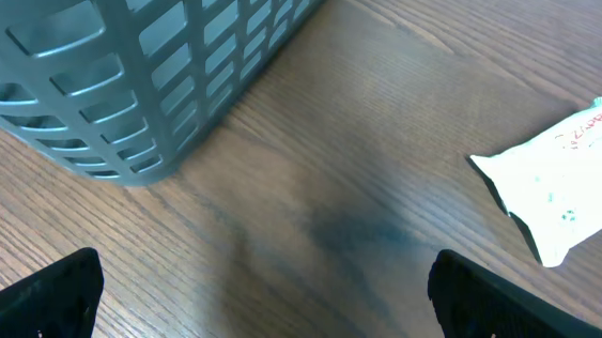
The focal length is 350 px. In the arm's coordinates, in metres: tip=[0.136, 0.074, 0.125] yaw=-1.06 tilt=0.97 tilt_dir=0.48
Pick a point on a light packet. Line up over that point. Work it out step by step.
Light packet: at (555, 184)
Spot straight below the gripper: (249, 309)
Error right in the picture ~ 0.207 m
Error up in the picture ~ 0.077 m
Picture right, in the arm's axes = (cos(yaw), sin(yaw)) = (cos(-1.06), sin(-1.06)) = (0.489, -0.872)
Picture up, in the arm's axes = (-sin(yaw), cos(yaw)) = (0.872, 0.489)
Move = error right * picture right + error up * picture up = 0.207 * (0.489, -0.872) + 0.077 * (0.872, 0.489) = (0.168, -0.143) m
Goal = tip + move = (0.136, 0.074) + (0.168, -0.143) = (0.304, -0.069) m
Length of the move = sqrt(0.168**2 + (-0.143)**2) = 0.221 m
Already lined up (within 0.02 m)? 0.221 >= 0.02, so no
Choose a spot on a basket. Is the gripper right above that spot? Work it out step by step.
Basket: at (133, 49)
Spot straight below the gripper: (249, 309)
Error right in the picture ~ -0.047 m
Error up in the picture ~ 0.073 m
Picture right, in the arm's axes = (cos(yaw), sin(yaw)) = (cos(-1.06), sin(-1.06)) = (0.489, -0.872)
Picture up, in the arm's axes = (-sin(yaw), cos(yaw)) = (0.872, 0.489)
Move = error right * picture right + error up * picture up = -0.047 * (0.489, -0.872) + 0.073 * (0.872, 0.489) = (0.041, 0.077) m
Goal = tip + move = (0.136, 0.074) + (0.041, 0.077) = (0.177, 0.151) m
Length of the move = sqrt(0.041**2 + 0.077**2) = 0.087 m
Lined up (within 0.02 m)? 0.087 >= 0.02, so no
